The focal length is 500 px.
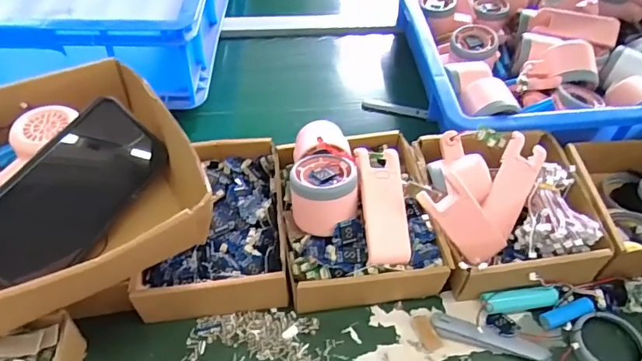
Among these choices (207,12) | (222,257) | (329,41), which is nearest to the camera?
(222,257)

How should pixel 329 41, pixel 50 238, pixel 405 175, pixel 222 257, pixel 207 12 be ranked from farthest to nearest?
pixel 329 41 > pixel 207 12 > pixel 405 175 > pixel 222 257 > pixel 50 238

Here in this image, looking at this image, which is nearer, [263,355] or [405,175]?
[263,355]

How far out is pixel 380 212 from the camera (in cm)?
42.4

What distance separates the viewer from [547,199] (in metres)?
0.465

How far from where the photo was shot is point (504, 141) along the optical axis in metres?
0.481

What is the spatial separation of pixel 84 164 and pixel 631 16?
2.336ft

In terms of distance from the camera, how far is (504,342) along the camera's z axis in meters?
0.421

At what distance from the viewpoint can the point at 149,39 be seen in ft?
1.772

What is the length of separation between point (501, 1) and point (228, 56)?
1.500 feet

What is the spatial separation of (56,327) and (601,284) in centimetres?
46.6

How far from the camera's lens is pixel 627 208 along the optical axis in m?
0.514

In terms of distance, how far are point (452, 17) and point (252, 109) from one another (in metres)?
0.405

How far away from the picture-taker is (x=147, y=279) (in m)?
0.435

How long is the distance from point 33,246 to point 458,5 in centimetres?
59.8

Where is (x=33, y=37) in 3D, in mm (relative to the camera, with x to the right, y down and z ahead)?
(-310, -153, 533)

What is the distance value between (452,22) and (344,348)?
0.468 meters

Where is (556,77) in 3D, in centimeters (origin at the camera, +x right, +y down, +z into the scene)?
(27.1, -11.9, 57.0)

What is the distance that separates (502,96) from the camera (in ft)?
1.775

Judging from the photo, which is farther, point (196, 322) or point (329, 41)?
point (329, 41)

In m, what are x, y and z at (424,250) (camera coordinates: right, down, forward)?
(0.090, 0.061, 0.431)

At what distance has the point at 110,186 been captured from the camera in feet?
1.427

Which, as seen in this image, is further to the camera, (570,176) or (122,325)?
(570,176)
